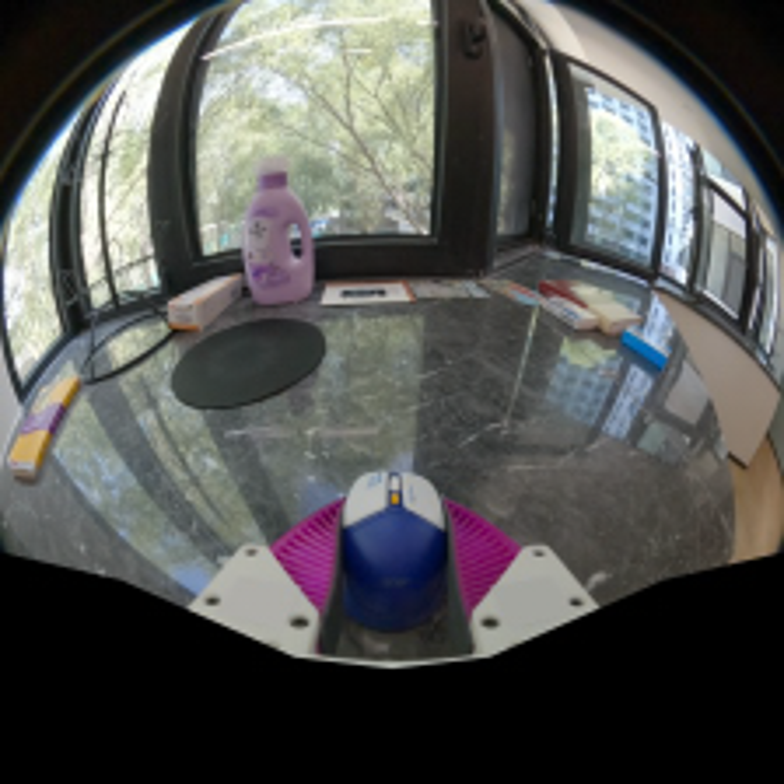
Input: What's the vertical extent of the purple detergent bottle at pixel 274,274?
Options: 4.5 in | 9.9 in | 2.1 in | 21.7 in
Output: 9.9 in
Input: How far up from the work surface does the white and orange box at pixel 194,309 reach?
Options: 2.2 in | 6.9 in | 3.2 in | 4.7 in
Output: 2.2 in
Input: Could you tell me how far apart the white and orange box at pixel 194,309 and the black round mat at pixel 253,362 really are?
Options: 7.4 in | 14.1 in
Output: 7.4 in
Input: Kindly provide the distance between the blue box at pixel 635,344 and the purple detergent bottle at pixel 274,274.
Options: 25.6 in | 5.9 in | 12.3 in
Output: 25.6 in
